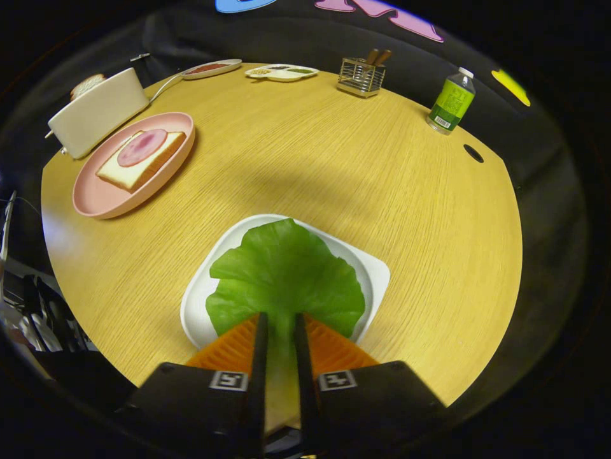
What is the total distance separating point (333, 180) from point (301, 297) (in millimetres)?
152

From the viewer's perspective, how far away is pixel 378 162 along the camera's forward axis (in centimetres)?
25.1

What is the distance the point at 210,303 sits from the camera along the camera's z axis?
139 mm

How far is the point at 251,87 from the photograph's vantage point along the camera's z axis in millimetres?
347

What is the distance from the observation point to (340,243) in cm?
17.8

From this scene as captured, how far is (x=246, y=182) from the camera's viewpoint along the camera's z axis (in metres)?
0.222

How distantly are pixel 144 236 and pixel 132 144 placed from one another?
158mm

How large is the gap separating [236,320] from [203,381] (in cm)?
8.3

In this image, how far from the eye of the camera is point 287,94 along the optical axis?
32.9cm

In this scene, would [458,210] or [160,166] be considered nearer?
[160,166]

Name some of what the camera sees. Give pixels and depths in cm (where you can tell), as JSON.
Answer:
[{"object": "bread slice", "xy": [86, 83]}, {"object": "divided sauce dish", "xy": [282, 72]}, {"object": "white tray", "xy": [374, 271], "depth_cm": 17.1}, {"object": "white toaster", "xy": [95, 113]}, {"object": "green bottle", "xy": [451, 101]}, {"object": "wire holder", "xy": [360, 76]}]

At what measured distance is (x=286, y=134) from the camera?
0.267m

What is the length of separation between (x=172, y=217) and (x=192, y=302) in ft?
0.364

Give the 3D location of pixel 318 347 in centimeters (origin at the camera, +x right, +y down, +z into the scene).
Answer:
(0.9, 7.5, 9.9)

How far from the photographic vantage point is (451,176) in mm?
253

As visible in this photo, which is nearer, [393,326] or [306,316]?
[306,316]

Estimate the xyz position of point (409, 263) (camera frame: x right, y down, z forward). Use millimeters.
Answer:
(103, 37, 186)

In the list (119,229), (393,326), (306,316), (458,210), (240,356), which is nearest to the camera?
(240,356)
